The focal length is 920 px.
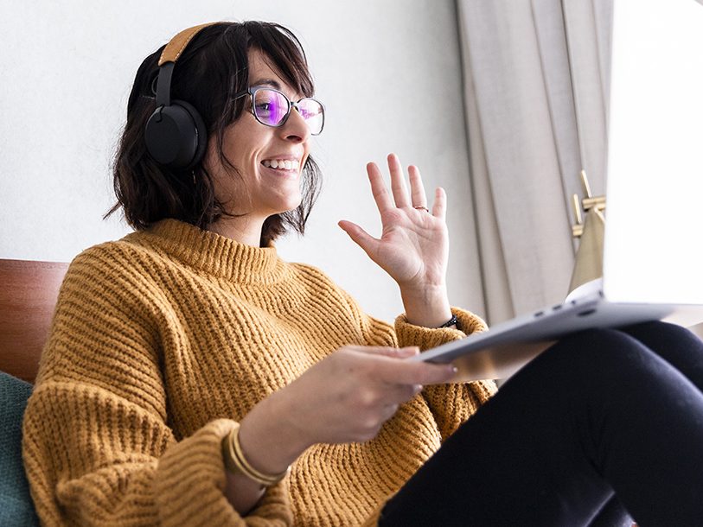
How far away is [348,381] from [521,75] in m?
1.64

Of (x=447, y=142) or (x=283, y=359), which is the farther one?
(x=447, y=142)

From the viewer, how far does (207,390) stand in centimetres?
107

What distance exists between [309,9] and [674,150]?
1.31 m

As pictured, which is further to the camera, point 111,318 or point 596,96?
point 596,96

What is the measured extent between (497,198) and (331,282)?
1.03 metres

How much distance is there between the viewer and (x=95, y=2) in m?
1.53

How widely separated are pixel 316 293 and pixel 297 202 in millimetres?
138

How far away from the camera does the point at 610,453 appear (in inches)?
31.3

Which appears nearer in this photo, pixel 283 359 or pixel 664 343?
pixel 664 343

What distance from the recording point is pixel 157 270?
113 cm

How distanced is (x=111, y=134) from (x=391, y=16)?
90 cm

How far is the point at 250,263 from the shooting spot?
1250 millimetres

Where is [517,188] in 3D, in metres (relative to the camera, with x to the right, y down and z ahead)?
(0.41, -0.18, 2.27)

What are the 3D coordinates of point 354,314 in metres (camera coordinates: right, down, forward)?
(0.01, 0.07, 1.34)

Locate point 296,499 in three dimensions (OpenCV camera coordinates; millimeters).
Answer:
(-64, 273, 1059)

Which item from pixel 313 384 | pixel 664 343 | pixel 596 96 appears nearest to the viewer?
pixel 313 384

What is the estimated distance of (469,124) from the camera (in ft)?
7.79

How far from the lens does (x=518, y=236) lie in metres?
2.27

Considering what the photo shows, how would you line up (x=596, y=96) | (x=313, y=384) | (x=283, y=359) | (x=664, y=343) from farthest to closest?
1. (x=596, y=96)
2. (x=283, y=359)
3. (x=664, y=343)
4. (x=313, y=384)

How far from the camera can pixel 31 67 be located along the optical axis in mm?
1411

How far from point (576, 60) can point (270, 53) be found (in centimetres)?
110

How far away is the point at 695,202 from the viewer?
830mm
